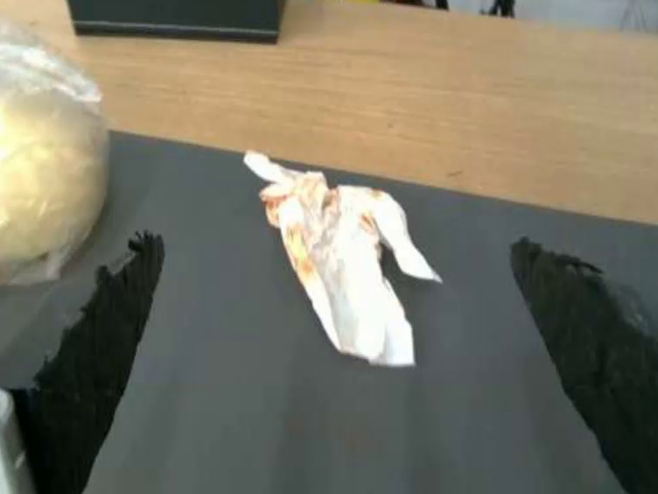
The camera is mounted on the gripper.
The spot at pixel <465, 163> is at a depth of 0.301 m.
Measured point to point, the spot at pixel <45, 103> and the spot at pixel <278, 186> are 0.127 m apart.
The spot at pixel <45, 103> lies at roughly 0.213 m from the camera.
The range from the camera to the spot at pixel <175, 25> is 0.401 m.
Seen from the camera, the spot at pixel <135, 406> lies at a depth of 0.172 m.
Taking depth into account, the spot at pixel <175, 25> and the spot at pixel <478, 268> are 0.329 m apart.
